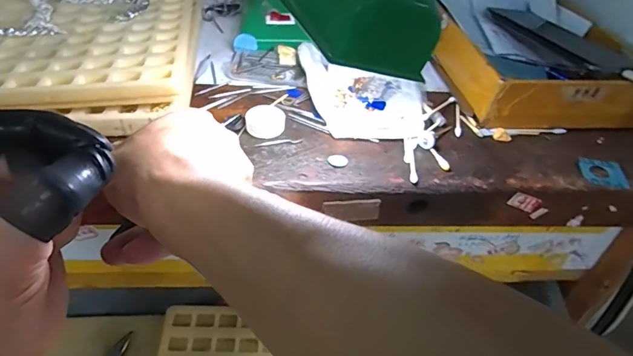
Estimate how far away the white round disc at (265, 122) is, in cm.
37.9
